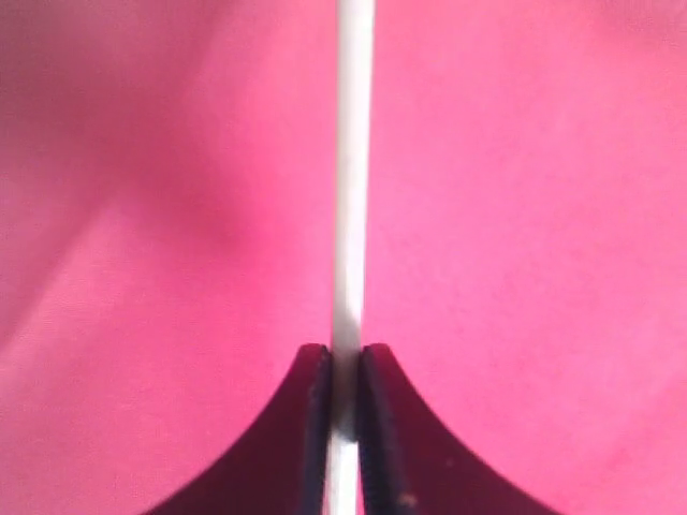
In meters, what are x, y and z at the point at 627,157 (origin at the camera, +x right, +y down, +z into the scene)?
(0.076, -0.021, 0.141)

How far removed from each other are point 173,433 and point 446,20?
147 mm

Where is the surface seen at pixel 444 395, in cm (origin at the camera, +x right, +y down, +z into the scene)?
(3.1, 4.8, 16.1)

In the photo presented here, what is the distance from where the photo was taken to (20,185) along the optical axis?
0.156 metres

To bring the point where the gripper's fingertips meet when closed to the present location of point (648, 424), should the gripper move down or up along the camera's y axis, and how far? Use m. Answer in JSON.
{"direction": "down", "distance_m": 0.022}

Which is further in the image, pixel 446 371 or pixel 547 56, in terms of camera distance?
pixel 446 371

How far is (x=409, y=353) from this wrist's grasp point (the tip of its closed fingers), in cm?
4.3

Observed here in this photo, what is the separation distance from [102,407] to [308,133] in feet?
0.359

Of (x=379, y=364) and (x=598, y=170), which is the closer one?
(x=379, y=364)

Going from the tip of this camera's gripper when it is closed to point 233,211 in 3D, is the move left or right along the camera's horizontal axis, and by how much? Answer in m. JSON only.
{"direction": "left", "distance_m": 0.033}

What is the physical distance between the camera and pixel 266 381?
0.165 metres

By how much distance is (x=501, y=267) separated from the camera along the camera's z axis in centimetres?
15.1

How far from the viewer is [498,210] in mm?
148

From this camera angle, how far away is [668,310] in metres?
0.149

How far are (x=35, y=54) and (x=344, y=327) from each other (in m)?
0.116

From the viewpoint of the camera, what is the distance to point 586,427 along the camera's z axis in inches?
6.28

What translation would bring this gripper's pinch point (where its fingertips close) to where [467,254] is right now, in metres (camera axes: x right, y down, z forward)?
(0.034, -0.028, 0.031)

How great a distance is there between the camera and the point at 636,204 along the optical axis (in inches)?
5.66

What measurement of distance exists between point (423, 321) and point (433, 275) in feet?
0.047

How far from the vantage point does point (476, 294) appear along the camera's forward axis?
15.3 centimetres

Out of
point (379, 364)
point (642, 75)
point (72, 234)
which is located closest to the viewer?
point (379, 364)

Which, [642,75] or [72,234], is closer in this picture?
[642,75]

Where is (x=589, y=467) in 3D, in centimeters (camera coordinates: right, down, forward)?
(7.5, 7.0, 16.2)

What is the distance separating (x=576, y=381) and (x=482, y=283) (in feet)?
0.134

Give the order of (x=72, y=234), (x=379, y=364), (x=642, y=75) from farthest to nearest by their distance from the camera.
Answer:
1. (x=72, y=234)
2. (x=642, y=75)
3. (x=379, y=364)

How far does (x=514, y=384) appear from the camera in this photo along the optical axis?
0.520 feet

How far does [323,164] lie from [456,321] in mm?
60
